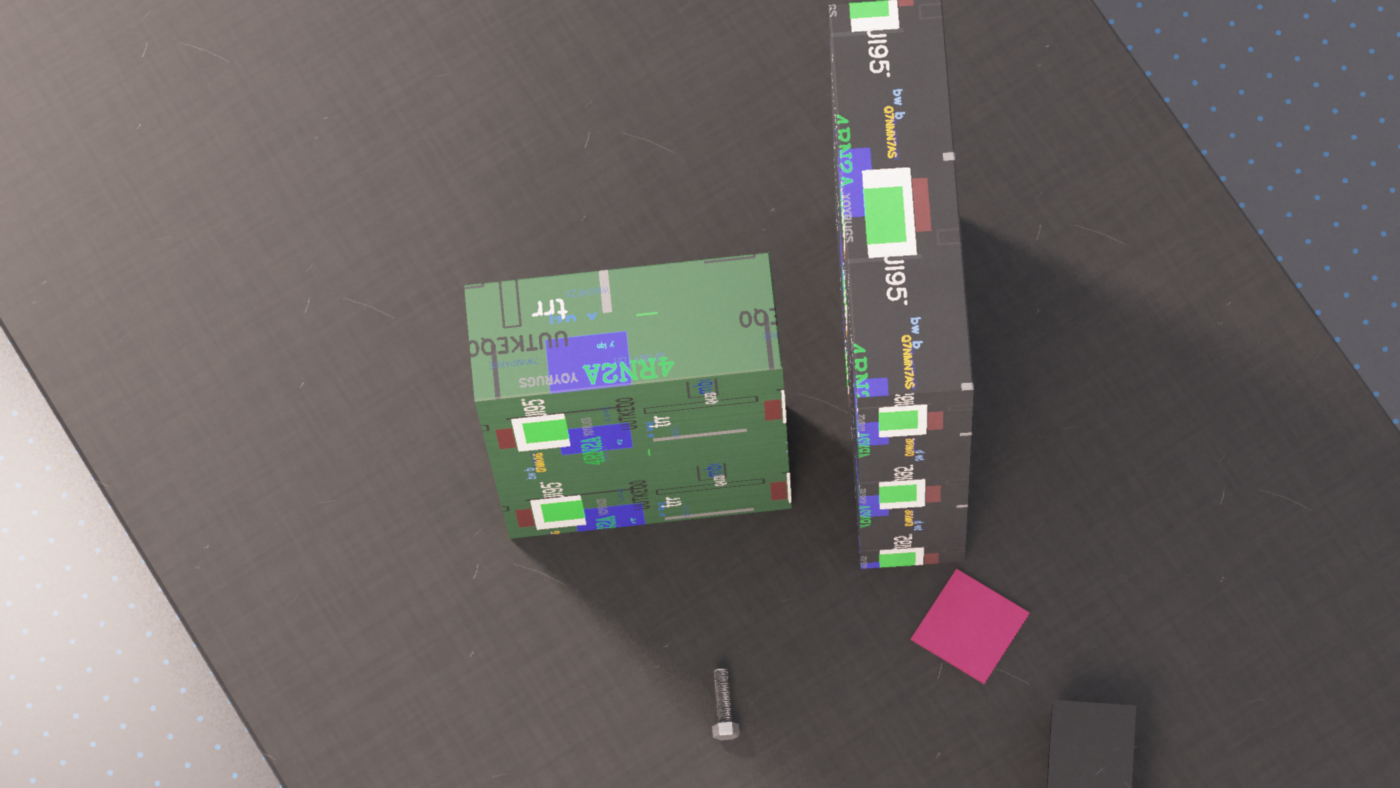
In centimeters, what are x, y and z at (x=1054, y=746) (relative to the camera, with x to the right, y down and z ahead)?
(18.9, 18.7, 257.8)

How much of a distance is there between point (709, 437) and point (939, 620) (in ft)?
0.630

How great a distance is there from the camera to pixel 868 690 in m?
2.622

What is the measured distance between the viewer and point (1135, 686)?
261.7 centimetres

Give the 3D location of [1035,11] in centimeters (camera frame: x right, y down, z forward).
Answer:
(19.0, -21.7, 274.5)

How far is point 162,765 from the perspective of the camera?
3.304m

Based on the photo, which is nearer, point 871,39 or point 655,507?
point 871,39

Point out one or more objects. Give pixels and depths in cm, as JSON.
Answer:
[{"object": "box", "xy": [901, 281], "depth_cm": 238.4}]

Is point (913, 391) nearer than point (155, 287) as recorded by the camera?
Yes

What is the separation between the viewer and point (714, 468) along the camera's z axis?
2.574m

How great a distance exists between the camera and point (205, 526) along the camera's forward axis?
266.5 cm

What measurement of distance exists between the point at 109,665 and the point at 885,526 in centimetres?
91.6

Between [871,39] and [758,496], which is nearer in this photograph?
[871,39]

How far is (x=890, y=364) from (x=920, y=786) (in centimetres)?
32.5

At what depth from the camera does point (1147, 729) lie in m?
2.609

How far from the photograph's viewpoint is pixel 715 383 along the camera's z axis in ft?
8.017

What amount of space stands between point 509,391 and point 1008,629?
351 mm

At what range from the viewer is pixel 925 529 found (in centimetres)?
258.1
